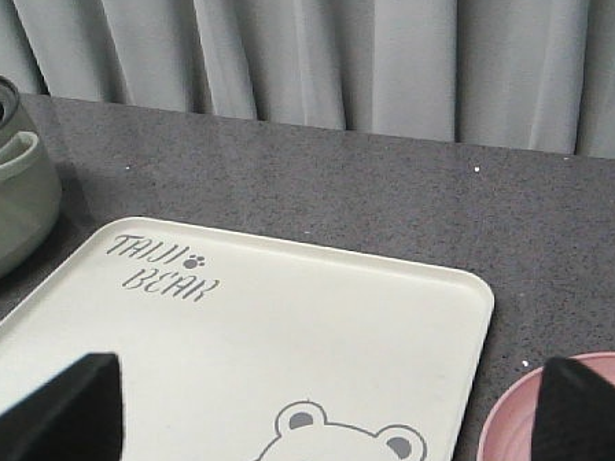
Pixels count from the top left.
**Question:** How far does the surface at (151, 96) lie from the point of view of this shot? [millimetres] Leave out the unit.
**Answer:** 908

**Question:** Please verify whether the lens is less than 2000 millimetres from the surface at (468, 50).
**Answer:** yes

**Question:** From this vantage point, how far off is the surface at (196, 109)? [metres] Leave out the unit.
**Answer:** 0.904

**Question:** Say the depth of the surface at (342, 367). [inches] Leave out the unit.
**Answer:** 19.7

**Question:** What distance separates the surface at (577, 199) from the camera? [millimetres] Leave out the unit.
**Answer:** 651

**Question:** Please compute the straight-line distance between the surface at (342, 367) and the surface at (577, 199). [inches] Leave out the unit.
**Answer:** 12.1

